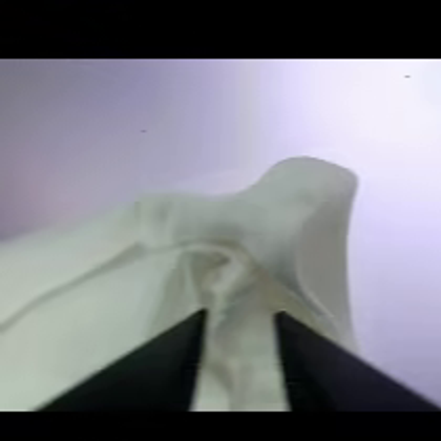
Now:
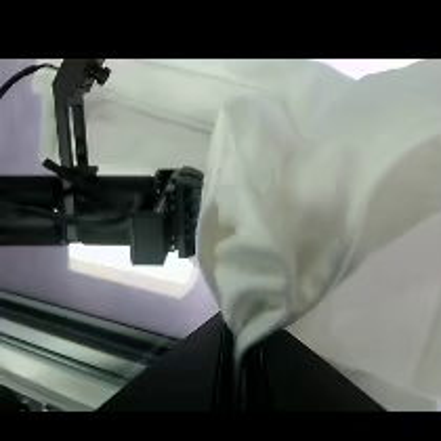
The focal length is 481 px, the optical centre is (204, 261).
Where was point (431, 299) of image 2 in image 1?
out of view
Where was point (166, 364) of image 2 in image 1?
on the gripper
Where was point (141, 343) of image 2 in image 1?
out of view
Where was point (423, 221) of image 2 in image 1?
out of view
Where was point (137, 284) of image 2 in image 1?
out of view
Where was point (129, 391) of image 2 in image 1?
on the gripper
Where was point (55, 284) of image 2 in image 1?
out of view
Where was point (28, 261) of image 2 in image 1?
out of view
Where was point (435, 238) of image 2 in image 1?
out of view
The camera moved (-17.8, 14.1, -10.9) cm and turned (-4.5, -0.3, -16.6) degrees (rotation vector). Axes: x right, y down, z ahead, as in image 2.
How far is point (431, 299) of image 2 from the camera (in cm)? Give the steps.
Same point in image 1: out of view, so can't triangulate
Depth by eye ≈ 36.5 cm
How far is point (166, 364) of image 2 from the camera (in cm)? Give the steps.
Same point in image 1: it moves with the camera, so can't triangulate
Depth by eye ≈ 12.6 cm
